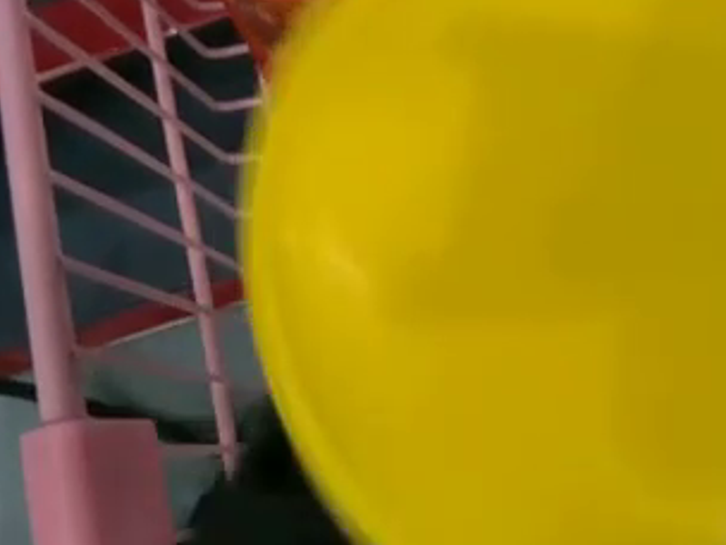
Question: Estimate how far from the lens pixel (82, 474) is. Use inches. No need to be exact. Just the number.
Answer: 6

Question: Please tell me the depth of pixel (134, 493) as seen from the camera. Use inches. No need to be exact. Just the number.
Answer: 6

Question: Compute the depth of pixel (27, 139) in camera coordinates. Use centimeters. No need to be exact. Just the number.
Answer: 17

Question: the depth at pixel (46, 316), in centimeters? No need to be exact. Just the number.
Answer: 16

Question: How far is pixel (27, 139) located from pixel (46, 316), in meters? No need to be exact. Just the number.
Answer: 0.04

